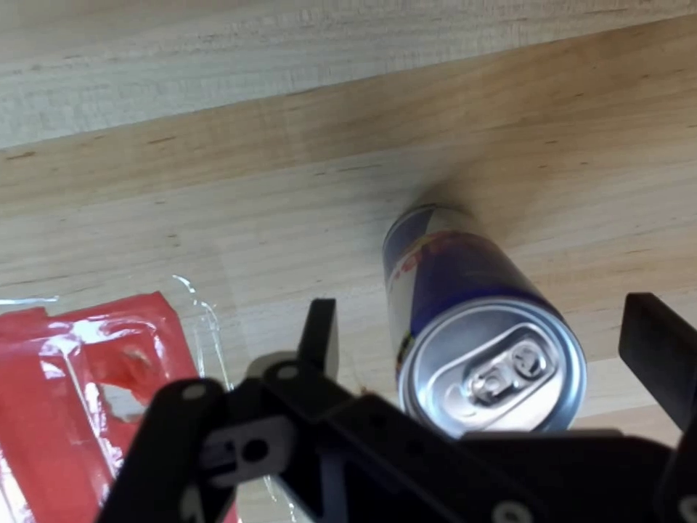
As the crow flies, the can at (470, 268) to the spot at (674, 255) is 15.2 centimetres.
Seen from the camera, of the can at (470, 268) and the spot at (674, 255) the further one is the spot at (674, 255).
In camera coordinates, the spot at (27, 496) has a depth of 30.1 centimetres.
Measured from the camera, the spot at (139, 192) is 25.3 centimetres away.
